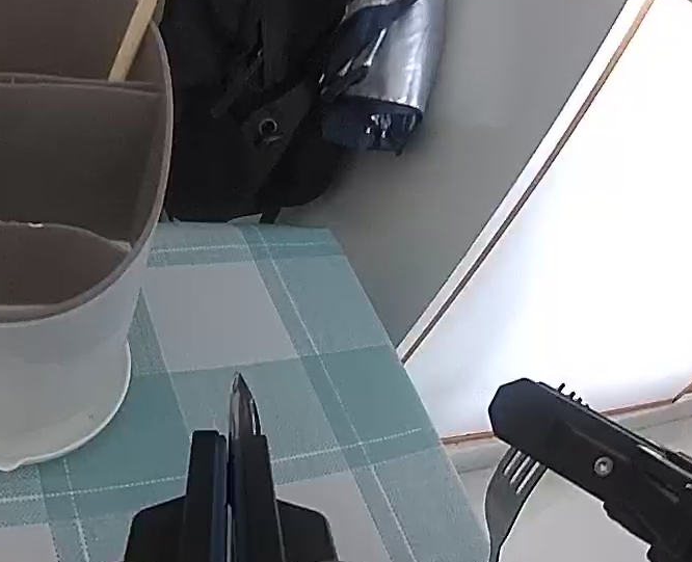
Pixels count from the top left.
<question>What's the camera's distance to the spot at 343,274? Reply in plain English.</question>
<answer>The depth of the spot at 343,274 is 421mm.</answer>
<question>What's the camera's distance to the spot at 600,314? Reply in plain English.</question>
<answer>The depth of the spot at 600,314 is 658mm.</answer>
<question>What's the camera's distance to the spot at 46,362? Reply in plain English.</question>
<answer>The depth of the spot at 46,362 is 198mm.</answer>
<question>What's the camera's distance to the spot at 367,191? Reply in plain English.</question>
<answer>The depth of the spot at 367,191 is 577mm.</answer>
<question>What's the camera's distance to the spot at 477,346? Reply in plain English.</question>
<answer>The depth of the spot at 477,346 is 599mm.</answer>
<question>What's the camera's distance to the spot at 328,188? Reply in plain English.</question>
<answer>The depth of the spot at 328,188 is 632mm.</answer>
